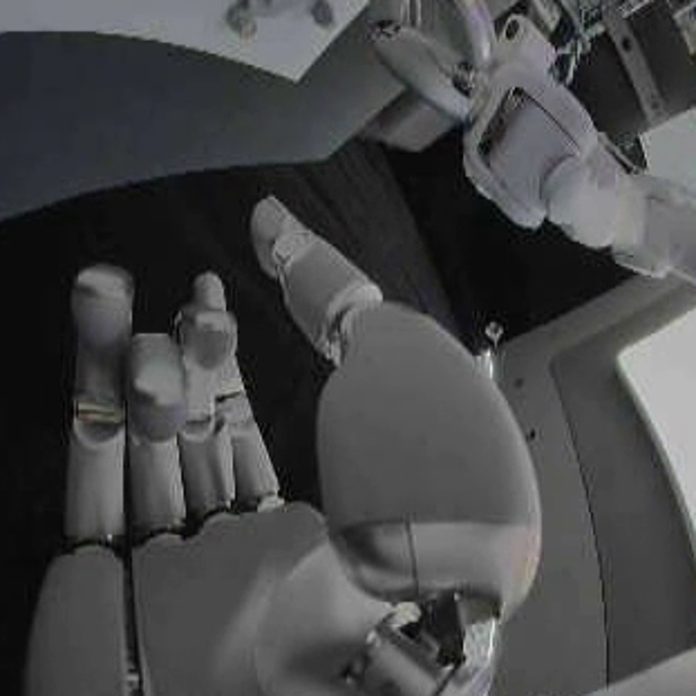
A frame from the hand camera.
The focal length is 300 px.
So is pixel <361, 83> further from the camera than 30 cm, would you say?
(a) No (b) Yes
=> (b)
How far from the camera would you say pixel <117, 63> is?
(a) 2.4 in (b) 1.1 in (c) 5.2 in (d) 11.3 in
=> (c)
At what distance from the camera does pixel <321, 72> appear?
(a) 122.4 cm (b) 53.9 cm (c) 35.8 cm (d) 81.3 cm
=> (c)
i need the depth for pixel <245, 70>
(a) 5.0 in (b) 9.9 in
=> (b)
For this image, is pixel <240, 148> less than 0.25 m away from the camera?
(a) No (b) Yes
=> (a)
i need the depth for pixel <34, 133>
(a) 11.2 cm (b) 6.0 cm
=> (a)
